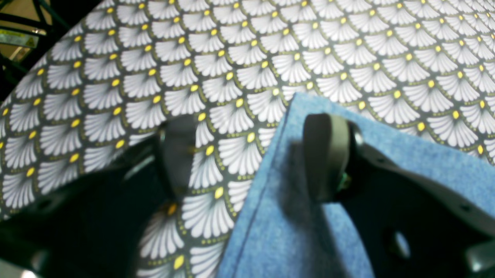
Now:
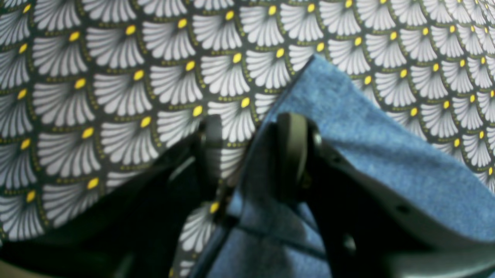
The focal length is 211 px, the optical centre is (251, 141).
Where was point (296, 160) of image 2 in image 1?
moved
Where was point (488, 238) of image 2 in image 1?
out of view
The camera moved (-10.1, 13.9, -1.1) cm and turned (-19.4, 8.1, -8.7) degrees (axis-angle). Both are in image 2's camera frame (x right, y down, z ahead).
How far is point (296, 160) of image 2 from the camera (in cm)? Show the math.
In image 1: it moved, so can't triangulate
Depth by eye ≈ 9.3 cm
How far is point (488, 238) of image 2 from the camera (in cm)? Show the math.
In image 1: out of view, so can't triangulate
Depth by eye ≈ 12.9 cm
